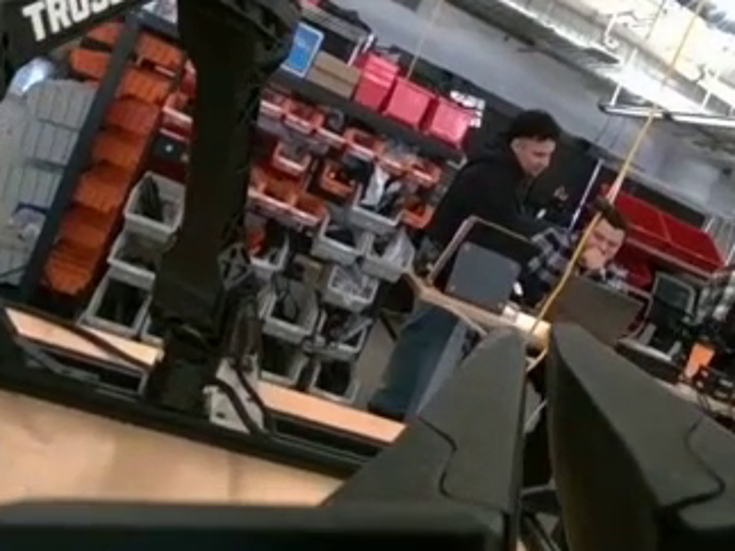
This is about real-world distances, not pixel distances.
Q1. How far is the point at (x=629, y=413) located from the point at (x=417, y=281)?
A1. 7.3 feet

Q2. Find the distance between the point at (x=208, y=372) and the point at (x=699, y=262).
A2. 14.1 feet

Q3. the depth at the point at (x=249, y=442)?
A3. 2.3 feet

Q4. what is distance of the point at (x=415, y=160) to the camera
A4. 7.3 feet

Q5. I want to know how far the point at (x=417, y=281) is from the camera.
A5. 7.5 feet

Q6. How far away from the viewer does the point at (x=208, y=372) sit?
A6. 2.2 feet

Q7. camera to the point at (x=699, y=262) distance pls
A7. 14.3 feet

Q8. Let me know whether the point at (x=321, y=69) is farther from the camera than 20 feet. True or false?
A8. false

